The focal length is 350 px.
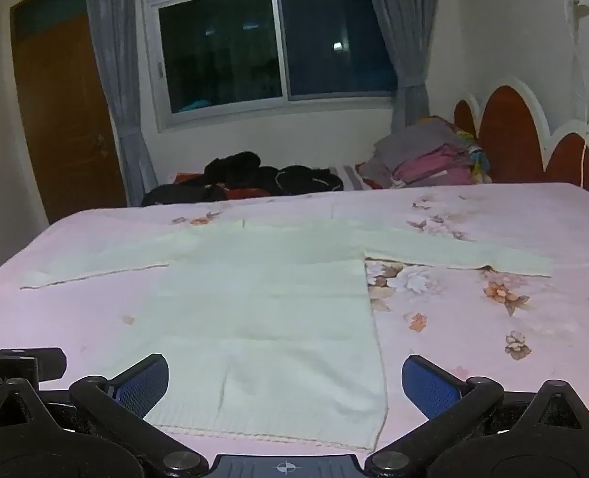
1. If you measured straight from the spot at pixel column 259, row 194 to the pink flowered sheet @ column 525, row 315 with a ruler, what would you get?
4.4 ft.
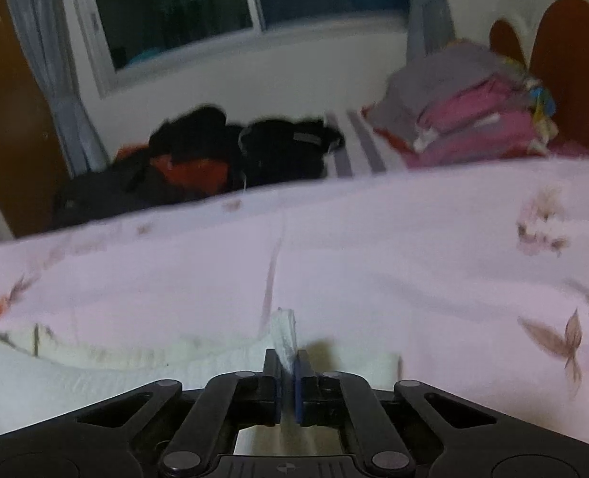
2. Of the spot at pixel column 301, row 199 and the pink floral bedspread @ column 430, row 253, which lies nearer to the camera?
The pink floral bedspread @ column 430, row 253.
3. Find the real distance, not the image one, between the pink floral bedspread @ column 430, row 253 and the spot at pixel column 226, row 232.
0.6 ft.
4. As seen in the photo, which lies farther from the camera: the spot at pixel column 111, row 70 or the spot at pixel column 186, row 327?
The spot at pixel column 111, row 70.
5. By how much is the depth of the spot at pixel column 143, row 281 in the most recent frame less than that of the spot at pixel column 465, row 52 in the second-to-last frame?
5.4 ft.
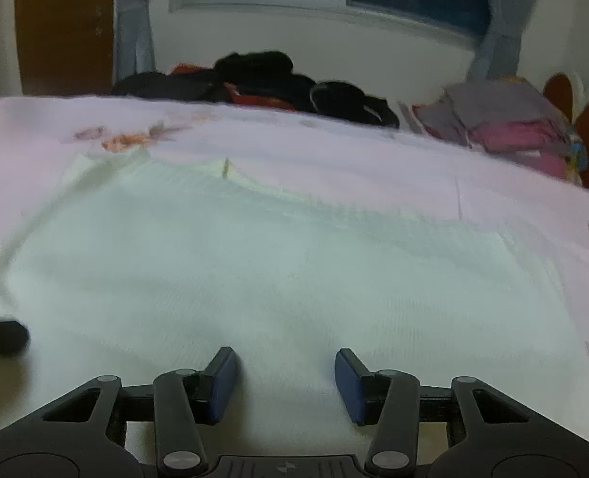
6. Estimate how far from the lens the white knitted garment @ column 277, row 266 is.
0.7 ft.
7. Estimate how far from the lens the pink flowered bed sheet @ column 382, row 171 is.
1.0 ft.
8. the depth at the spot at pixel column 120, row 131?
1.1 ft.
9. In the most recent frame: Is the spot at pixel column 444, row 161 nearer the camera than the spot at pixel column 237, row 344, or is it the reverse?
The spot at pixel column 237, row 344.
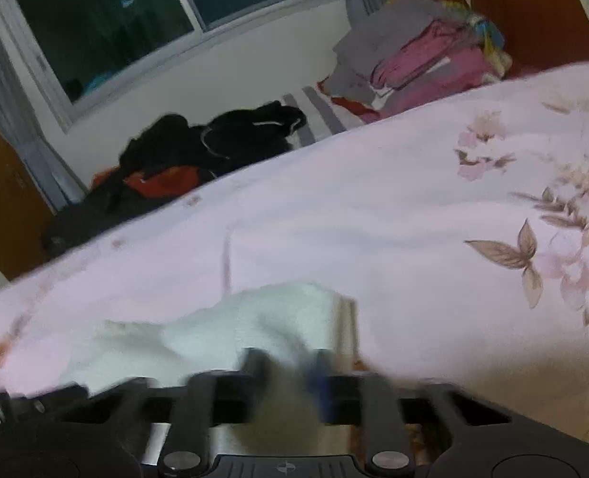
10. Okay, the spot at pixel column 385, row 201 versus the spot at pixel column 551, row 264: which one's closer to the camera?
The spot at pixel column 551, row 264.
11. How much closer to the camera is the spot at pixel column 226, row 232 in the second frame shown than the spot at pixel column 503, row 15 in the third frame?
3.1 ft.
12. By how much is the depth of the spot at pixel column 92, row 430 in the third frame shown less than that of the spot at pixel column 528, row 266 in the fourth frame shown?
0.4 ft.
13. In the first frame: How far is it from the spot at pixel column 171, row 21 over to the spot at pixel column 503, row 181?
7.5 ft.
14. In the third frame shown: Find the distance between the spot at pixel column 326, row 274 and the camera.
0.7 ft.
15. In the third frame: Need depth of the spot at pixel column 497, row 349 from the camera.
0.5 ft.
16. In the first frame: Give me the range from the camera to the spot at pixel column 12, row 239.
7.0 ft.
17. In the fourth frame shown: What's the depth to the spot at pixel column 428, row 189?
0.9 ft.
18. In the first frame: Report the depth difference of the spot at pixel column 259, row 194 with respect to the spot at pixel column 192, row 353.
4.0 ft.
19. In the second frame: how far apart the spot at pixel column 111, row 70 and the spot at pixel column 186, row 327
6.2 ft.
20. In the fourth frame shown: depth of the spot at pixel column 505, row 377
0.5 ft.
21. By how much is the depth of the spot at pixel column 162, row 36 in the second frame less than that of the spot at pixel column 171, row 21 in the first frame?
1.6 ft.
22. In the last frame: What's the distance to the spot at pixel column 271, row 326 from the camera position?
0.5 ft.
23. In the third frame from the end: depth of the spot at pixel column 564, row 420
0.4 ft.
